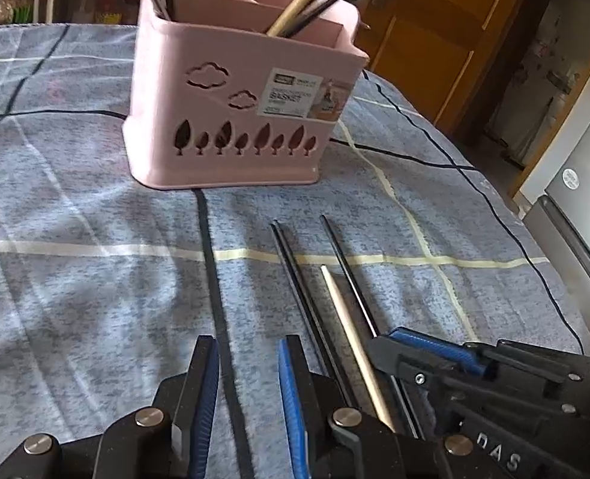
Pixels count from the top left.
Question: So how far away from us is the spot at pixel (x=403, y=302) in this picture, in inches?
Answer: 9.0 in

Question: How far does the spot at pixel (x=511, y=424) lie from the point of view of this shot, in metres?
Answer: 0.110 m

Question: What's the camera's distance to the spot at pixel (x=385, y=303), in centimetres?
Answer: 22.4 cm

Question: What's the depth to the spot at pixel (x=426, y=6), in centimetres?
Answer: 127.8 cm

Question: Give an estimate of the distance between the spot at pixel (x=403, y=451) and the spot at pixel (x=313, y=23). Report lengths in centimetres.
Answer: 26.4 cm

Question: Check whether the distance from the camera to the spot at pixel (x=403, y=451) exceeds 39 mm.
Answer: Yes

